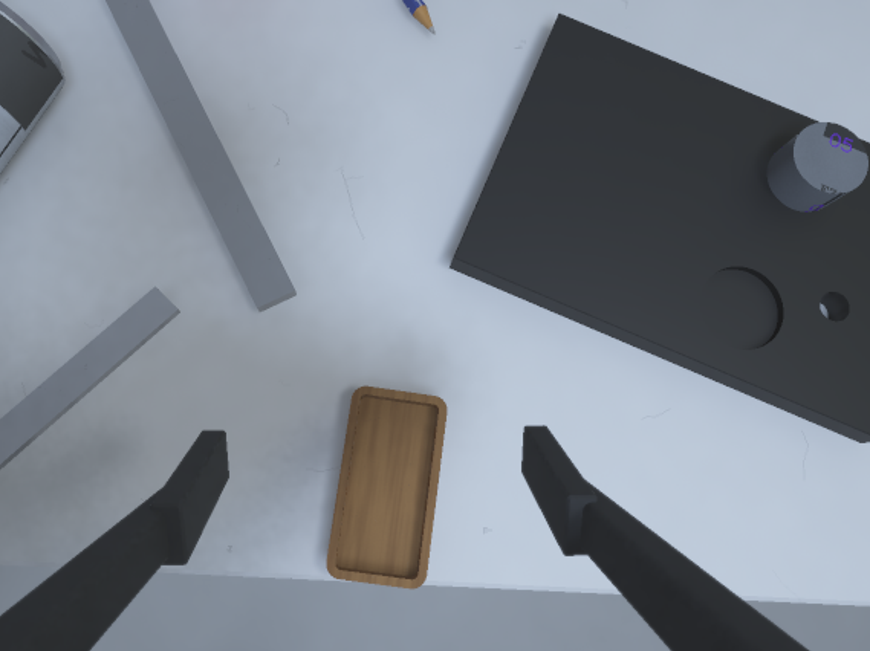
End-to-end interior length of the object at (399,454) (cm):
6.6 cm
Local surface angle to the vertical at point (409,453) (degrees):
90 deg
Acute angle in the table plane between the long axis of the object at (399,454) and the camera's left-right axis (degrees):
83 deg
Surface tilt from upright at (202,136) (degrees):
90 deg
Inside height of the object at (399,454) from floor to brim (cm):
0.8 cm
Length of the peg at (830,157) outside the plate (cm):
1.7 cm
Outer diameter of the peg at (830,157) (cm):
3.1 cm
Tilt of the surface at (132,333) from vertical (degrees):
89 deg
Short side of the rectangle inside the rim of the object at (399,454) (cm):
3.1 cm
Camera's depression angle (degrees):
74 deg
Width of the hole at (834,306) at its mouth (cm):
1.3 cm
